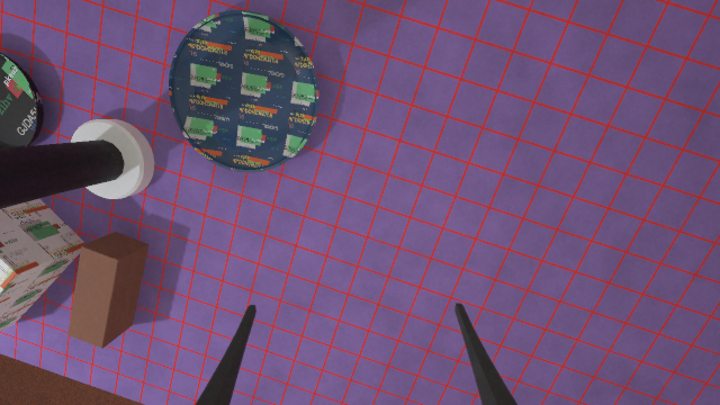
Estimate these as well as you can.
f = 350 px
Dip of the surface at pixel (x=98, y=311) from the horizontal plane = 0°
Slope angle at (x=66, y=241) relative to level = 90°
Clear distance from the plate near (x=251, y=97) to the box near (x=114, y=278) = 14.4 cm
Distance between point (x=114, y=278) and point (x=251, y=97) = 25.3 cm
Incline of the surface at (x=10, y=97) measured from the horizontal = 0°
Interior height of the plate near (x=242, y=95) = 1.3 cm
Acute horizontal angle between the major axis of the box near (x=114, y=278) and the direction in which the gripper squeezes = 70°
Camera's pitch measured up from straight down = 15°
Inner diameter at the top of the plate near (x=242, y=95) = 15.5 cm
